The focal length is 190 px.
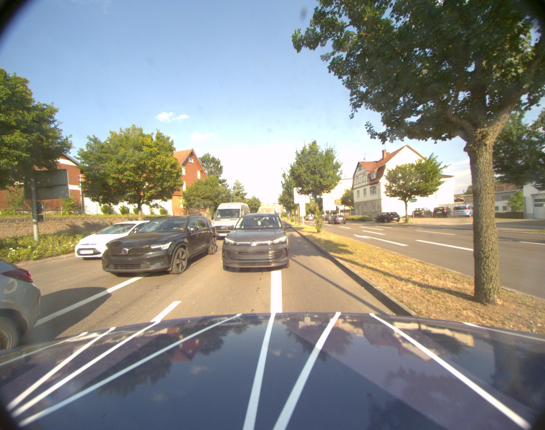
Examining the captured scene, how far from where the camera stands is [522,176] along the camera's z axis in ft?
37.5

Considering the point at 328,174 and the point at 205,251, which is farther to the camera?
the point at 328,174

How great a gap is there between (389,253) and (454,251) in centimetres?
246

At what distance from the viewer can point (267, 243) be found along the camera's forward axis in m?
4.80

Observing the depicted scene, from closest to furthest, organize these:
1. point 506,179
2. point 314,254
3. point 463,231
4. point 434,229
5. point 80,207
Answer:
1. point 314,254
2. point 506,179
3. point 463,231
4. point 434,229
5. point 80,207

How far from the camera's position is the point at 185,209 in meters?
34.7

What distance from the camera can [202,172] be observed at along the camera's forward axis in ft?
131

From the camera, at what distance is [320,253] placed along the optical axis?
7557 mm

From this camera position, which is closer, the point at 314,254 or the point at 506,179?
the point at 314,254

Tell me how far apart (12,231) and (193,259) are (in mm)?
18198

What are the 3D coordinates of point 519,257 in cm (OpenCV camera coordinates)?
(821, 142, 632)

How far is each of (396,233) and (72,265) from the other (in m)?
17.8

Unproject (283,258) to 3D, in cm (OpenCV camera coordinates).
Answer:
(27, 109, 483)

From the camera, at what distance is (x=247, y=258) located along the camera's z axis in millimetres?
4622

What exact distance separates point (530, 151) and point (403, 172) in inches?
369

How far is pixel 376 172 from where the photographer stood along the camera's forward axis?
112ft

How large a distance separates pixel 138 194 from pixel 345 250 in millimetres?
16118

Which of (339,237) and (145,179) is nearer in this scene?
(339,237)

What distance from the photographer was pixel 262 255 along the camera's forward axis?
461 centimetres

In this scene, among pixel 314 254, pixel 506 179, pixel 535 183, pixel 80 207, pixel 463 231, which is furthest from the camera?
pixel 80 207

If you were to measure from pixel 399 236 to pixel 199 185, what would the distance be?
2213 centimetres

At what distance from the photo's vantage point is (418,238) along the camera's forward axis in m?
11.4

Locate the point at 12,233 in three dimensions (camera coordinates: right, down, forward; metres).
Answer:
(-18.88, 1.34, 14.06)
